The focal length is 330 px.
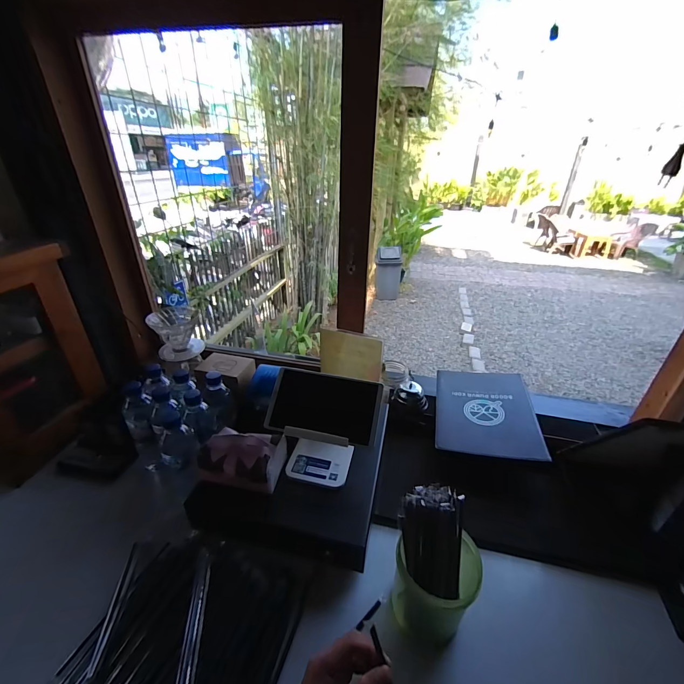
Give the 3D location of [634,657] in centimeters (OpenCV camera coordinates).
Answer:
(45.4, 49.1, 51.6)

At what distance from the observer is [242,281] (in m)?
2.829

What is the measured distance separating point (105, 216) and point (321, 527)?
901 mm

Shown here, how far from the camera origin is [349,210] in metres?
0.745

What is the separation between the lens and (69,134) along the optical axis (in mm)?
732

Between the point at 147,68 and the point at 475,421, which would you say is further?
the point at 147,68

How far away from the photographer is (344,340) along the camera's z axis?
75.7 centimetres

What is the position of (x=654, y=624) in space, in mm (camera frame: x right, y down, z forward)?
(518, 468, 550)

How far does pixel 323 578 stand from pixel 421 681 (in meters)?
0.192

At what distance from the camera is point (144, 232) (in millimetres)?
1776

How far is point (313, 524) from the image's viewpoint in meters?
0.612

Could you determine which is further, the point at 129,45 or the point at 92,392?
the point at 129,45

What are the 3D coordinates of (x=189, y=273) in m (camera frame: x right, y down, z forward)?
(-1.030, -0.463, 2.235)

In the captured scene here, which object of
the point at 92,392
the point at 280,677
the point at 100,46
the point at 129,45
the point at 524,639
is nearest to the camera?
the point at 280,677

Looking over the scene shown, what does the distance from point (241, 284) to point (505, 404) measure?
2422mm

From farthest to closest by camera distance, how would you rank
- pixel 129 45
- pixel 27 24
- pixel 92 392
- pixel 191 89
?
pixel 191 89 > pixel 129 45 > pixel 92 392 > pixel 27 24

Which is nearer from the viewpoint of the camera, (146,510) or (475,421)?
(146,510)

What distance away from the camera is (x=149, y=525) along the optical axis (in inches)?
25.61

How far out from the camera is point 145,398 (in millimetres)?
691

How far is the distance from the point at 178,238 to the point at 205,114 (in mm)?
836

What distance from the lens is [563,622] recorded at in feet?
1.961

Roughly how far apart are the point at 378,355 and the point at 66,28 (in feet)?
3.082

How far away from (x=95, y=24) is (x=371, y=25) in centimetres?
61.1
